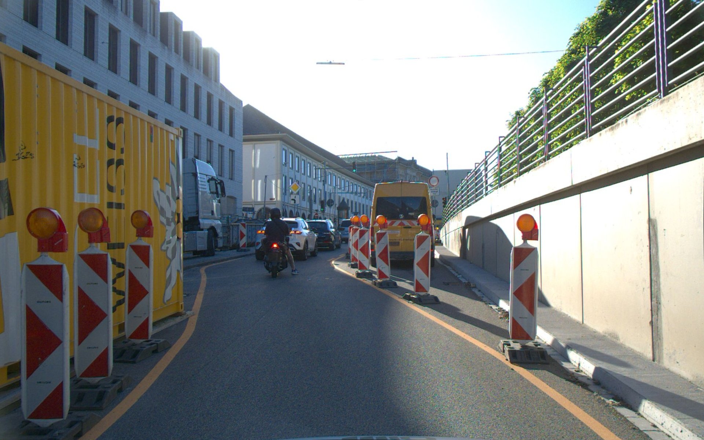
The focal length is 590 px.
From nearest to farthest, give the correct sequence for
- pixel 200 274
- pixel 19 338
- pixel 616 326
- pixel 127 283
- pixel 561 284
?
1. pixel 19 338
2. pixel 127 283
3. pixel 616 326
4. pixel 561 284
5. pixel 200 274

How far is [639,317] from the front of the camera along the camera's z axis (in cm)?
622

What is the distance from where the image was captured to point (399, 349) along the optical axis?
6.84m

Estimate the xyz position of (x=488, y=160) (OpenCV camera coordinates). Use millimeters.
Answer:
(3455, -1393, 15599)

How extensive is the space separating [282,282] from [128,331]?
315 inches

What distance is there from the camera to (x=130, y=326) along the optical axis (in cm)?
599

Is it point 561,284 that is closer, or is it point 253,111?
point 561,284

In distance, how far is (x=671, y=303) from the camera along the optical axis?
554 cm

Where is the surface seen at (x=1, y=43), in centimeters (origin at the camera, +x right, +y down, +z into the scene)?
(-261, -121, 434)

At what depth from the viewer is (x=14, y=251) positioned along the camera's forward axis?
4.67m

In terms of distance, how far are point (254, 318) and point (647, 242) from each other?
545 centimetres

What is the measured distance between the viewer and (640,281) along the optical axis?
6.19 meters

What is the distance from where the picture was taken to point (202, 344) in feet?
23.1

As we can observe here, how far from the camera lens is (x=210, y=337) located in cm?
747

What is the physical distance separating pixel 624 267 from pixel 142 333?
5.28 meters

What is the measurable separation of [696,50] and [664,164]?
3.45ft

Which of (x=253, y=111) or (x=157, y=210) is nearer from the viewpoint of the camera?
(x=157, y=210)

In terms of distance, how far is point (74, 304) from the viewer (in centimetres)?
412

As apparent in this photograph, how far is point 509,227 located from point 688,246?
7370mm

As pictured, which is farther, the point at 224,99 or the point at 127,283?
the point at 224,99

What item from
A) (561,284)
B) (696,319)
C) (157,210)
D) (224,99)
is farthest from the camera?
(224,99)

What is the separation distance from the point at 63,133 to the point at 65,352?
2249 millimetres

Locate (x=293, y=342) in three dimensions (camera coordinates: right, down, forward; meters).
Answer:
(-0.78, 1.46, 7.19)
